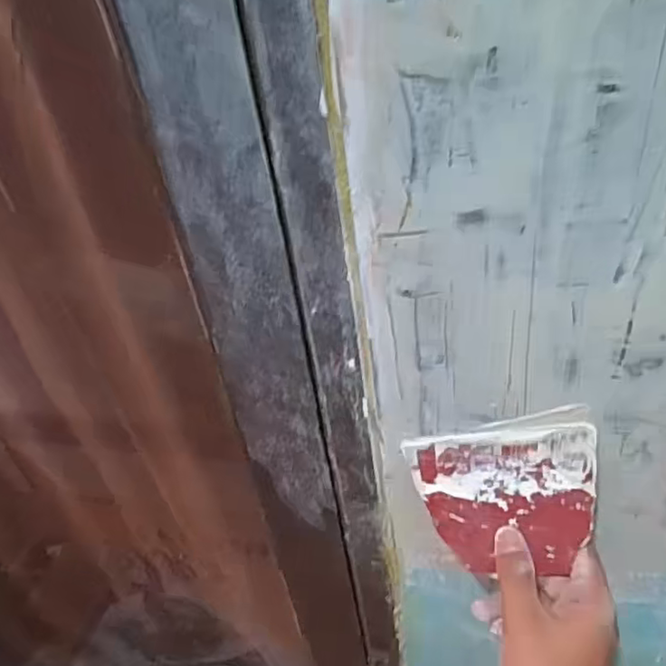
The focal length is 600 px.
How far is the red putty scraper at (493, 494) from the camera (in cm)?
39.8
